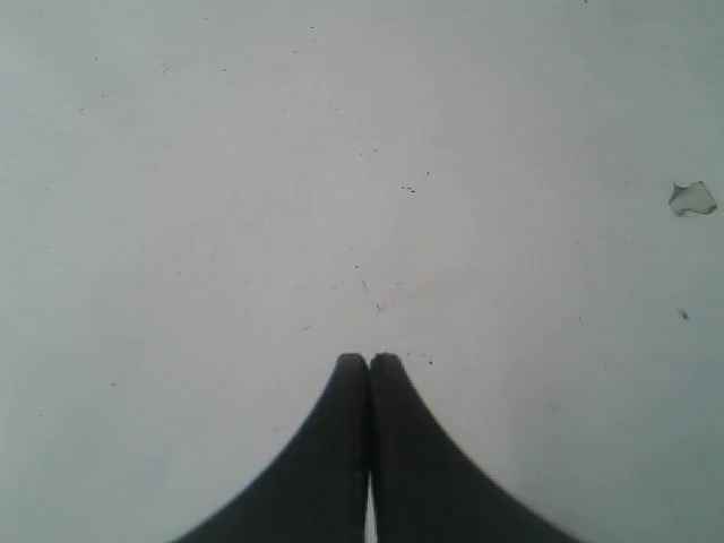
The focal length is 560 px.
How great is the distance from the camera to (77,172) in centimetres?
39.4

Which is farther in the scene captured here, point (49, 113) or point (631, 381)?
point (49, 113)

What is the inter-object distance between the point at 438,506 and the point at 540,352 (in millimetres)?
201

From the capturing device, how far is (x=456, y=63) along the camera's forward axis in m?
0.37

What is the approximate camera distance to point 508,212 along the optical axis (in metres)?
0.29

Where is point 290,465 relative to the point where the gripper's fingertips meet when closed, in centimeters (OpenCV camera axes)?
(-1.1, -0.2, -4.4)

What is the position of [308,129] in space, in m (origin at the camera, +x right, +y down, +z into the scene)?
(-0.034, -0.078, 0.370)

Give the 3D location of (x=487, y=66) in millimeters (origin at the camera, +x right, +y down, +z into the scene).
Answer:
(82, -116, 359)

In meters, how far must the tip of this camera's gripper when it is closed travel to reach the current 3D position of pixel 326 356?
0.15

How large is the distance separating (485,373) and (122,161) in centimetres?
28.9

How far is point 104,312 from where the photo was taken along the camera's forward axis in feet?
1.02

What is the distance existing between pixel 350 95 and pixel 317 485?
338 millimetres

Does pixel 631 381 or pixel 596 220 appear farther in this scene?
pixel 596 220

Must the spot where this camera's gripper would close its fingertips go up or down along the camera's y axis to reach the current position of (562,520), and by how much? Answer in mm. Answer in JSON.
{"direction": "down", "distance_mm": 71}

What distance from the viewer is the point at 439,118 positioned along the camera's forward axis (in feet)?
1.13

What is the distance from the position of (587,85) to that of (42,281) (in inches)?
13.41

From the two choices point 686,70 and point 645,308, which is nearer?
point 645,308

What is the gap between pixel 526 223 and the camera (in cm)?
28.8

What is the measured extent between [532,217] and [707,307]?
0.285 feet

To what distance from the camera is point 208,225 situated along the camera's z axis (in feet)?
1.11

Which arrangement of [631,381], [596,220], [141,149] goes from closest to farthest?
1. [631,381]
2. [596,220]
3. [141,149]

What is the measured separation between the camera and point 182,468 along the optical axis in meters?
0.25

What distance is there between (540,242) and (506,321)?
47 mm

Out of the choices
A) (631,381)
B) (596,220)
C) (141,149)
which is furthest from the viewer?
(141,149)

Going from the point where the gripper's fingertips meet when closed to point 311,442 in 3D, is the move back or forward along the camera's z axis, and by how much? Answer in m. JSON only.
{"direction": "back", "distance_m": 0.038}

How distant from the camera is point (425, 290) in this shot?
0.28m

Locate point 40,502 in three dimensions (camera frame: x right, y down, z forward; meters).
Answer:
(-0.141, 0.113, 0.248)
